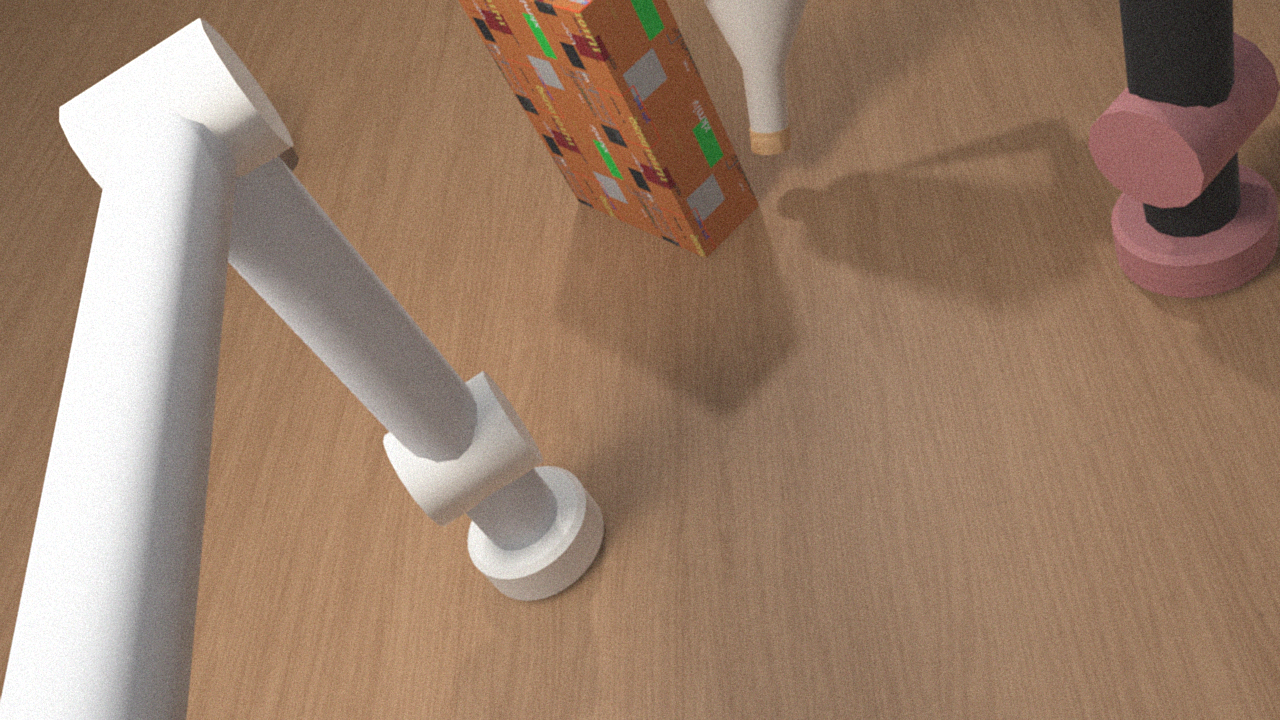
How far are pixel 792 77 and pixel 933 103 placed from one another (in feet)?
0.474

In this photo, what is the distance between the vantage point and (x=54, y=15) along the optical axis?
2.008m

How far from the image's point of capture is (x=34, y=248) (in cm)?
140.2

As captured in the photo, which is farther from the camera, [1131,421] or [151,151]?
[1131,421]

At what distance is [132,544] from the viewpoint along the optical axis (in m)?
0.344

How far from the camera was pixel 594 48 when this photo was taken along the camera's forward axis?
75.2 centimetres

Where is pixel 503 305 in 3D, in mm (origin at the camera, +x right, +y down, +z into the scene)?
(-112, -45, 948)

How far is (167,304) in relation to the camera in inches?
16.04

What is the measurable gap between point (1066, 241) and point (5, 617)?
2.859 feet

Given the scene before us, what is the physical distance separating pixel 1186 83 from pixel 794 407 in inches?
11.66

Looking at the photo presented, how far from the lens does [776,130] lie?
2.794ft

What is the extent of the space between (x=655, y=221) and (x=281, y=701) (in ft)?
1.441

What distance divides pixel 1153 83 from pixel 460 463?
16.65 inches

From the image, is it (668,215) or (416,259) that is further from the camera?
(416,259)

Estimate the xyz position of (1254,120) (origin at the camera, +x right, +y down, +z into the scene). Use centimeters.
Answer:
(32.9, -12.8, 61.7)

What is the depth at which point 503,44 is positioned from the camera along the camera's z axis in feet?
2.821

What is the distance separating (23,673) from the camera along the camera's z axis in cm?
31.8

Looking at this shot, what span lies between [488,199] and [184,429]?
70.0 centimetres

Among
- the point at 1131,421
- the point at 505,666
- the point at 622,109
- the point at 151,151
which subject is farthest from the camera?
the point at 622,109

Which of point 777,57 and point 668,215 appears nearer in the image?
point 777,57

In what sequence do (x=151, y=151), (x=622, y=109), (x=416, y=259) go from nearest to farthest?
(x=151, y=151) < (x=622, y=109) < (x=416, y=259)

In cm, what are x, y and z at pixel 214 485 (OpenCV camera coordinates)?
(-35.0, 10.3, 94.9)

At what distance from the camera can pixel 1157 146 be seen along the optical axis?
61.1 cm
